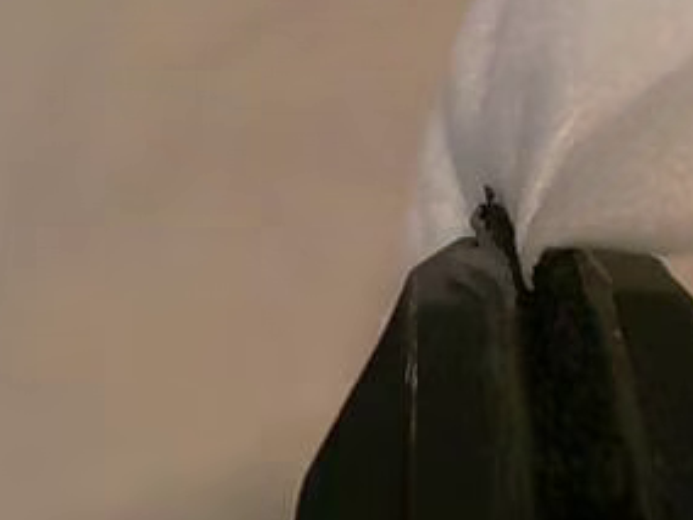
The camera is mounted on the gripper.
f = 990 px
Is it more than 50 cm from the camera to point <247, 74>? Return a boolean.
False

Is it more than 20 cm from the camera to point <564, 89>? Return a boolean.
False

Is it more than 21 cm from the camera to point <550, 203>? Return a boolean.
False

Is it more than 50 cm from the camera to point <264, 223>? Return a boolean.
False

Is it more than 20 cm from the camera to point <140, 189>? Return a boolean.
True

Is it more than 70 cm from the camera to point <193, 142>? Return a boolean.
False

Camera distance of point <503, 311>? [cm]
7.7

